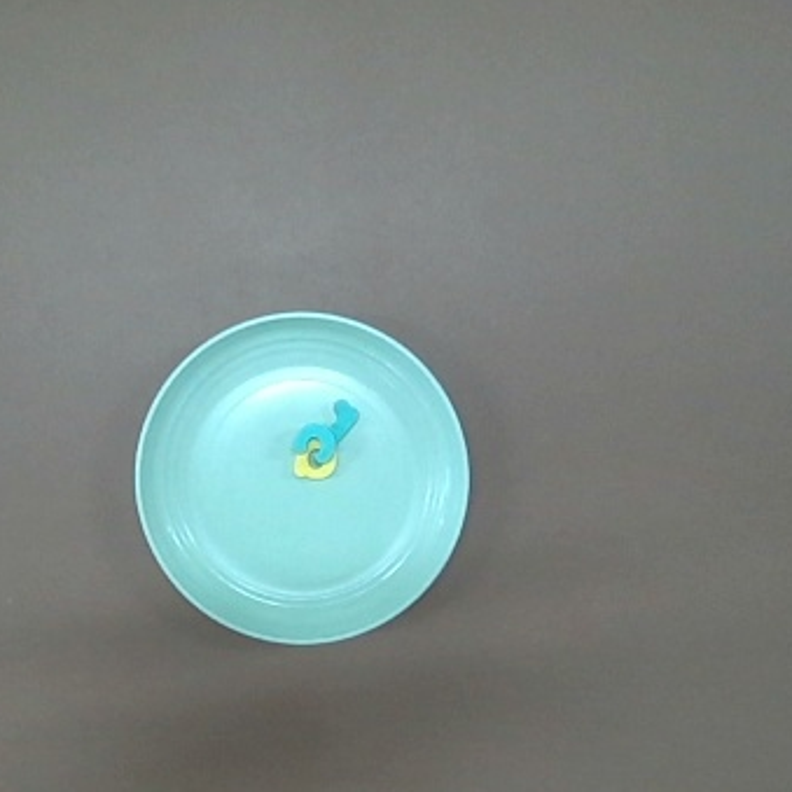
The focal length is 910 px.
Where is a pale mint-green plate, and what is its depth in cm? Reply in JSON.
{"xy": [295, 561], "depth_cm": 56.0}
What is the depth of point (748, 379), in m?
0.553
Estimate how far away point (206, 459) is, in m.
0.549
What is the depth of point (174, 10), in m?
0.520
